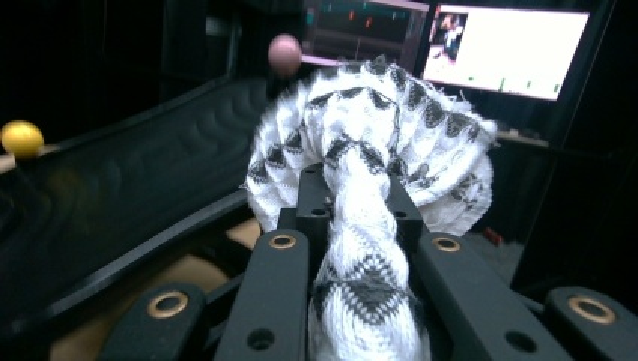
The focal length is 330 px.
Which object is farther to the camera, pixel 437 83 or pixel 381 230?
pixel 437 83

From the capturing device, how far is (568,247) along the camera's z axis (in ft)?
3.690

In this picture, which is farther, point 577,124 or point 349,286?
point 577,124

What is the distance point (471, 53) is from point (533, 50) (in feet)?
0.782

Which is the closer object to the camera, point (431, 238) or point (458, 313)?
point (458, 313)

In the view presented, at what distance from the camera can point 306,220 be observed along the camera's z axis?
3.36 inches

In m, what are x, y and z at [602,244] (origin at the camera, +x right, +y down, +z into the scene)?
(0.921, 0.208, 1.052)

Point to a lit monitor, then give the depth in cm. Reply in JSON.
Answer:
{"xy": [504, 48], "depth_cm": 141.1}

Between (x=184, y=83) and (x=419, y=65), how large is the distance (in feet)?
3.560

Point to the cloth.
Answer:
(376,142)

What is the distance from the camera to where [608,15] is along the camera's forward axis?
966 mm

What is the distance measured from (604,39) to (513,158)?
1007 mm

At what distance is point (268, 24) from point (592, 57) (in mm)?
1514

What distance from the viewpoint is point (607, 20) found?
0.969 metres

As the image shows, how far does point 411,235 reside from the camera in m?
0.085

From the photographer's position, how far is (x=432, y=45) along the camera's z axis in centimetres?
154.9

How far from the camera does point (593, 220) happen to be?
106.0 cm

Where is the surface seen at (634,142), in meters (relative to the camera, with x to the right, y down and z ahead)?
(0.958, -0.116, 0.987)

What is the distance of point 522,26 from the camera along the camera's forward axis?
1.364m
